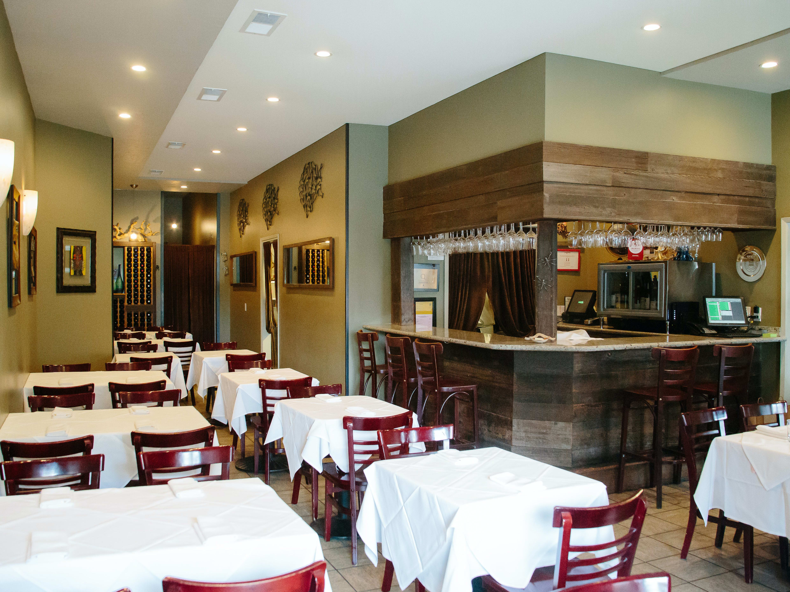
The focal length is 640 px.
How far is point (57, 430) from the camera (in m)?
3.551
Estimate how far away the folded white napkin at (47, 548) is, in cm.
195.0
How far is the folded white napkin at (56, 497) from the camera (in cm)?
243.4
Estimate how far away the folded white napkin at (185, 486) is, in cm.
259.0
